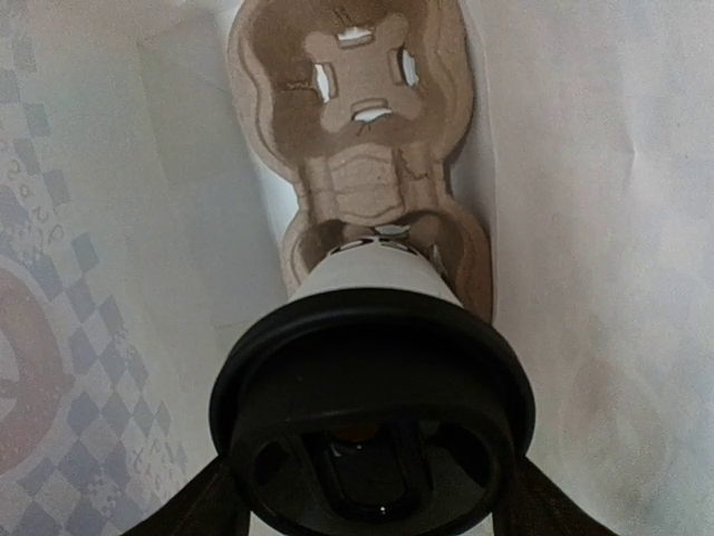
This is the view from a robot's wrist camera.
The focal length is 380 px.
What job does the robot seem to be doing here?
Moving a takeout cup
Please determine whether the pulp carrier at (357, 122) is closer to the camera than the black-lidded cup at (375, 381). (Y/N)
N.
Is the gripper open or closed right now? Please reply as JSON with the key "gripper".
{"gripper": "closed"}
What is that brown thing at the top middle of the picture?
It's a moulded pulp cup carrier.
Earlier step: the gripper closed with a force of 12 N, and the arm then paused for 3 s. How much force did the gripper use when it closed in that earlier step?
The gripper closed with a force of 12 N.
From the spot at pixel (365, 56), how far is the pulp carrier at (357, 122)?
3.3 cm.
